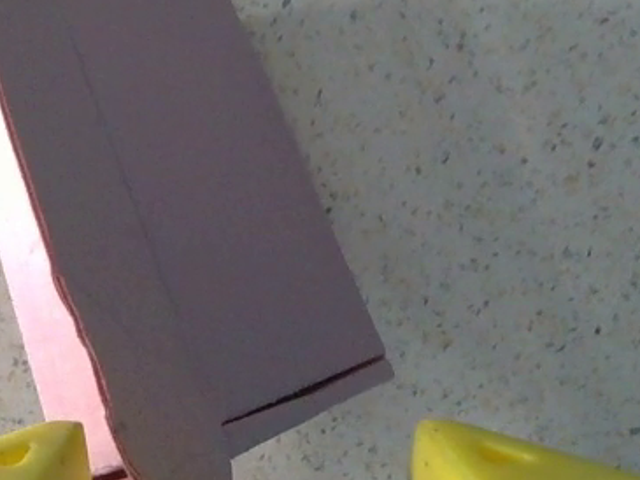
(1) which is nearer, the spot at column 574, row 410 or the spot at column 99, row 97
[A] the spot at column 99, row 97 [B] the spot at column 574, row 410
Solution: A
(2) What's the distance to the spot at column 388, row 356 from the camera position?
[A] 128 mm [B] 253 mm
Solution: B
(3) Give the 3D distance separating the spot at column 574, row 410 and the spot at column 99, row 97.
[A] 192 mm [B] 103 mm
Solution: A
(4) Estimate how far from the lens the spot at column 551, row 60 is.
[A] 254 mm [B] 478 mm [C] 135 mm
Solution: A
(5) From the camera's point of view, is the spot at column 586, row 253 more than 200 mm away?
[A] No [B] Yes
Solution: B
